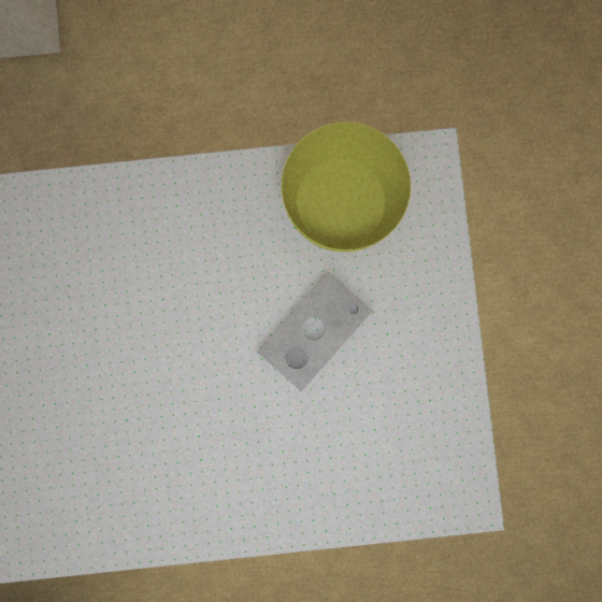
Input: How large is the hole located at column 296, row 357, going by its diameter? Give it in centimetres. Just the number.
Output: 4
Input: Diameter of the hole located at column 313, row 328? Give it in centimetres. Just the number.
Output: 4
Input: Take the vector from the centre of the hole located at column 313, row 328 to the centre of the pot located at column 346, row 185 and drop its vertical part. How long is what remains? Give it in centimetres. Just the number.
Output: 22
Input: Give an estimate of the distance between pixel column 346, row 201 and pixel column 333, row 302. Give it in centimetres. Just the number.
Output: 17
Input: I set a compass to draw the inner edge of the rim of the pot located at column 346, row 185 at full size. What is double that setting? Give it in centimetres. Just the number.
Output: 19
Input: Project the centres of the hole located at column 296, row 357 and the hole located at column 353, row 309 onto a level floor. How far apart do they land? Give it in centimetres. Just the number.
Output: 12
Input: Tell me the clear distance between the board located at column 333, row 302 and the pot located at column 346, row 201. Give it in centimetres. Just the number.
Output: 4
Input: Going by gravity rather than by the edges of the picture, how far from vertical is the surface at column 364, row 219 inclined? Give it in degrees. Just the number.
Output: 90
